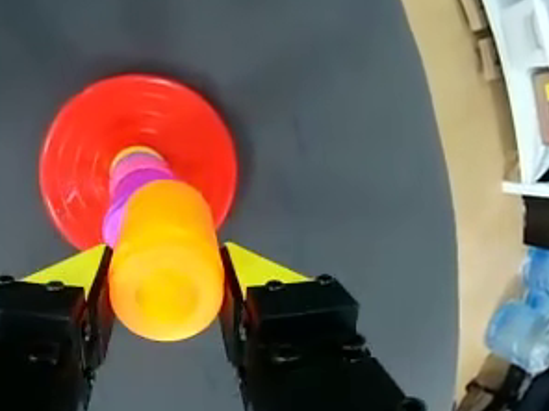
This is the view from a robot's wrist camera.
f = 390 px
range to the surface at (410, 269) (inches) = 18
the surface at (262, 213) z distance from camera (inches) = 15
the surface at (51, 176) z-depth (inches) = 11
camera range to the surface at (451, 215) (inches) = 19
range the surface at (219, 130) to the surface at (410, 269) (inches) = 12
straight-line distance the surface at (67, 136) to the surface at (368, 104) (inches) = 12
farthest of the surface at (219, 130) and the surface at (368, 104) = surface at (368, 104)
